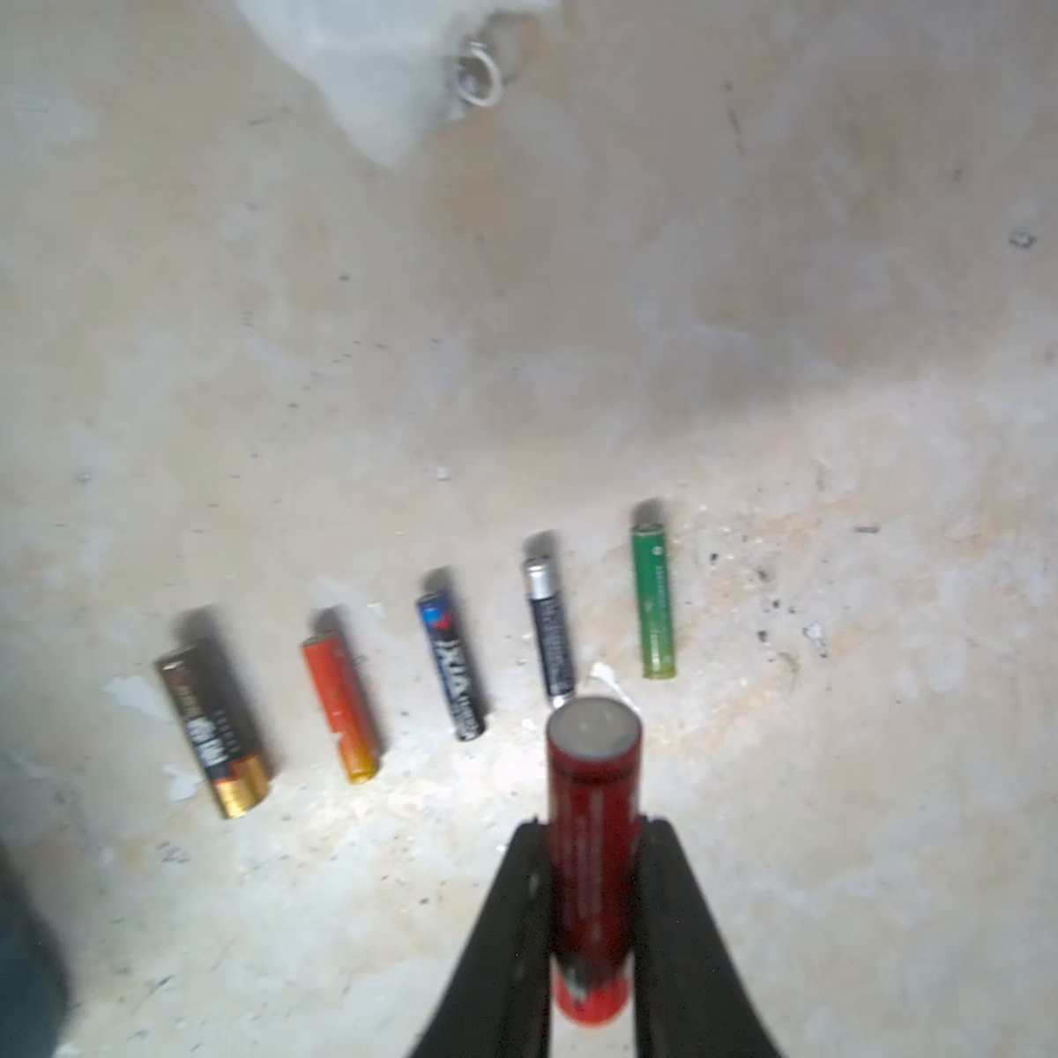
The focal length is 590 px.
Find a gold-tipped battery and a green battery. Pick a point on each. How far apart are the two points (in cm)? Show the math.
Gold-tipped battery: at (194, 670), depth ≈ 16.7 cm
Green battery: at (647, 534), depth ≈ 16.7 cm
Gap across the image ≈ 13.3 cm
Depth gap = 16.7 − 16.7 = 0.0 cm
Total distance = √(gap across the image² + depth gap²) = √(13.3² + 0.0²) = 13.3 cm
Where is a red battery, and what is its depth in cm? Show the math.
Pixel: (593, 733)
Edges: (551, 860), (635, 860)
Size in the image = 635 − 551 = 84 px
Physical size ≈ 1.1 cm
Depth = focal length × physical size / size in the image = 590 × 1.1 / 84 = 7.7 cm
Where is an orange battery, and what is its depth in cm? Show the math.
Pixel: (324, 651)
Edges: (318, 635), (370, 779)
Size in the image = √((370 − 318)² + (779 − 635)²) = 153 px
Physical size ≈ 4.4 cm
Depth = focal length × physical size / size in the image = 590 × 4.4 / 153 = 17.0 cm
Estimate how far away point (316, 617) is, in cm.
17.8
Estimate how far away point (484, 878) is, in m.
0.193
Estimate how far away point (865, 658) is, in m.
0.184
